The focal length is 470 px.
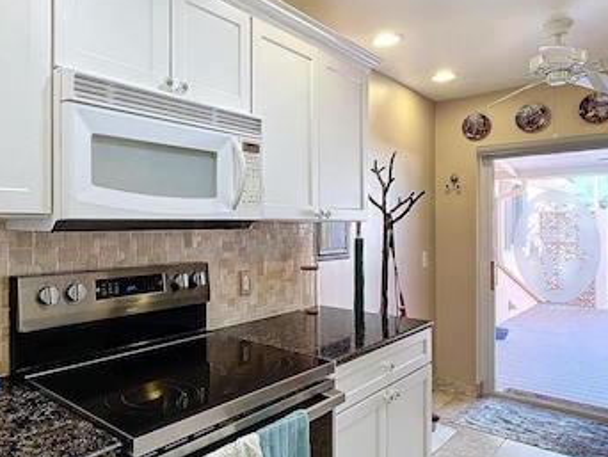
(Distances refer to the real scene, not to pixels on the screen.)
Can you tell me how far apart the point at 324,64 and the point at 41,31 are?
1.42 meters

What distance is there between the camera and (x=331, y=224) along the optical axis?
303 cm

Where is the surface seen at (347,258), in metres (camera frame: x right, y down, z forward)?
(0.26, 0.20, 3.26)

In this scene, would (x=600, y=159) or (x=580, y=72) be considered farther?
(x=600, y=159)

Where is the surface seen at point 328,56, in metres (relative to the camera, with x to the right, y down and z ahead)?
(0.10, -0.86, 2.36)

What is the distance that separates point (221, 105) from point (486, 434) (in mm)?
3043

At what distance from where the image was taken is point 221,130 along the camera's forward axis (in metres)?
1.71

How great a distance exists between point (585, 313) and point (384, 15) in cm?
290

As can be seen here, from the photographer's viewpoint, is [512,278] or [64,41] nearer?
[64,41]

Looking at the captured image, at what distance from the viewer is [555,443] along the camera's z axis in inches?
136

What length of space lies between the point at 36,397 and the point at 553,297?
13.1 ft

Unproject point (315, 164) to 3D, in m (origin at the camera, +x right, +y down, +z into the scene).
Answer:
(0.03, -0.31, 2.27)

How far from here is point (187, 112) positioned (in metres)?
1.58

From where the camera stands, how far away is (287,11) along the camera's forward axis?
2016mm

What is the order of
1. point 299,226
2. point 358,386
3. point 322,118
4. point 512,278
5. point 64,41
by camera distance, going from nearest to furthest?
point 64,41 < point 358,386 < point 322,118 < point 299,226 < point 512,278

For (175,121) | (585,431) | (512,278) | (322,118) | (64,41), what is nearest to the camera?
(64,41)

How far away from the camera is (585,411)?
155 inches

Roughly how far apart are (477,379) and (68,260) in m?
3.73

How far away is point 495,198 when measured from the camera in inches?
169

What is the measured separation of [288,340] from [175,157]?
967 millimetres

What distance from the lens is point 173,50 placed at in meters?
1.57

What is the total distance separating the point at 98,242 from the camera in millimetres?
1720

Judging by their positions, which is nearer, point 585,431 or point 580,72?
point 580,72
